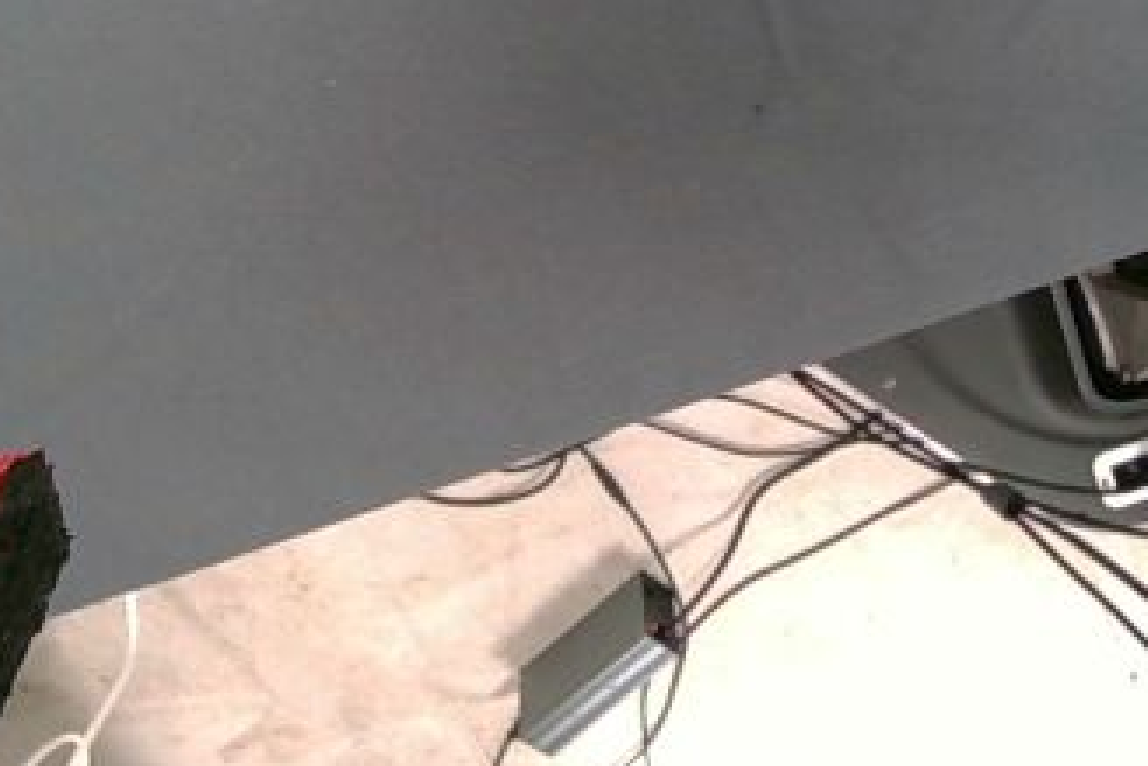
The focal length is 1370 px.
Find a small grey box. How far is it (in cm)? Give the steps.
Location: (624, 641)
Opposite edges: (519, 724), (675, 600)
Size in pixels = √((675 - 519)² + (724 - 600)²) = 199 px
Real size ≈ 23.4 cm
Distance = focal length × real size / size in pixels = 1370 × 23.4 / 199 = 161.1 cm
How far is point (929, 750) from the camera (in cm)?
169.1
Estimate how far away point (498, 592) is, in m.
1.543
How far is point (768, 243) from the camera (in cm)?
30.0
